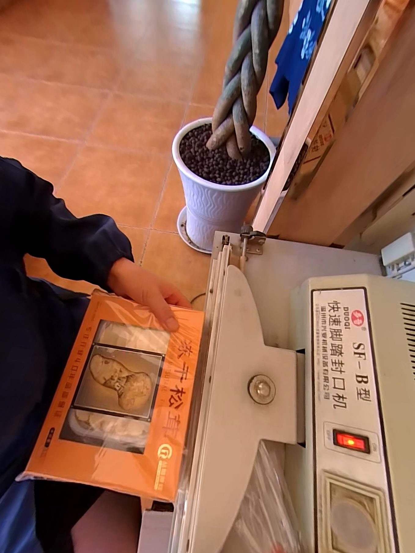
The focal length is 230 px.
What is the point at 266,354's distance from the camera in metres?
0.28

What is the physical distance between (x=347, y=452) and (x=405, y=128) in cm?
33.2

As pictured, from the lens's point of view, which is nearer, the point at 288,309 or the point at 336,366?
the point at 336,366

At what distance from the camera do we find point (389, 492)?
0.20 m

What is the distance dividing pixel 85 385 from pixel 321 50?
19.28 inches

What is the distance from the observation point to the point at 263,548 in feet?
0.72

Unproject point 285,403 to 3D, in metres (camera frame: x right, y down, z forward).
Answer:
(0.089, 0.146, 0.261)

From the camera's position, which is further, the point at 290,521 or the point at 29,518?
the point at 29,518

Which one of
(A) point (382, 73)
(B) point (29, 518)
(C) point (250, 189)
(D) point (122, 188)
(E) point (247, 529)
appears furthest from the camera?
(D) point (122, 188)

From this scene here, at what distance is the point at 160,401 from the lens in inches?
10.48

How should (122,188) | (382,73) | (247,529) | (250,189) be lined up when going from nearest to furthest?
(382,73), (247,529), (250,189), (122,188)

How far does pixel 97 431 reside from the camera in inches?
10.21

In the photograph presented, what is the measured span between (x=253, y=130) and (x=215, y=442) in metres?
0.97

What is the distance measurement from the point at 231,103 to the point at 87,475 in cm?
90.0

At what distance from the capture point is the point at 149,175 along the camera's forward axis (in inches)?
52.36

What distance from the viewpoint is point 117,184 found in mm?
1268

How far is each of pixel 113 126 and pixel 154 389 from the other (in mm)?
1633

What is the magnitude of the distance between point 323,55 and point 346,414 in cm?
41.0

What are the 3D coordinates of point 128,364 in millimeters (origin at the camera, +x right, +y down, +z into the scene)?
(-98, 110, 282)

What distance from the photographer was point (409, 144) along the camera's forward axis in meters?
0.25

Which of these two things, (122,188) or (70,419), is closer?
(70,419)

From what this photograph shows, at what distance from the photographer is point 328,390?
252 mm

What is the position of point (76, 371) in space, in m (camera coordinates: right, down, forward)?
(-0.159, 0.115, 0.277)
